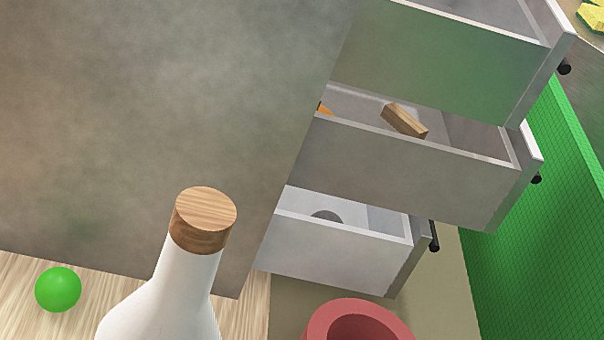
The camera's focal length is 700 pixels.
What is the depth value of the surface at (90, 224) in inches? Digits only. 24.6
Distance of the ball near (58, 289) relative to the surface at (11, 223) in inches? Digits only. 3.2
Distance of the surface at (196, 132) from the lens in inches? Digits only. 22.0
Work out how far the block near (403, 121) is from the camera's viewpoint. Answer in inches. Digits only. 29.4
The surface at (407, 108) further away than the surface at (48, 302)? Yep
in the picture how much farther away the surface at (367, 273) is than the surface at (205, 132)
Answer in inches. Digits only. 5.9
